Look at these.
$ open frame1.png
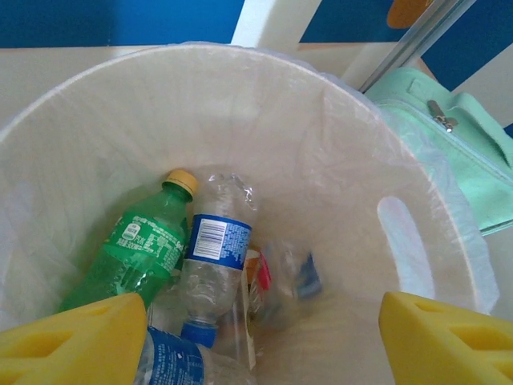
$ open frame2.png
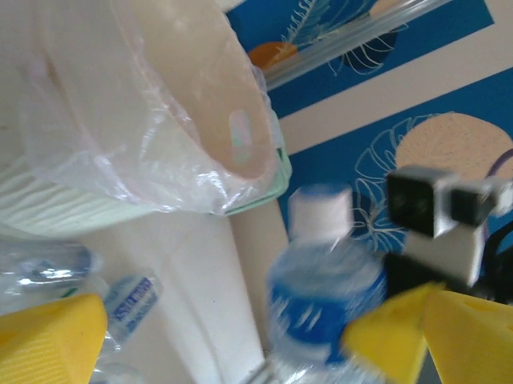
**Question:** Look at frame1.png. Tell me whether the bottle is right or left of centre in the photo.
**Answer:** left

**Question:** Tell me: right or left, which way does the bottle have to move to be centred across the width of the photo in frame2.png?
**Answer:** right

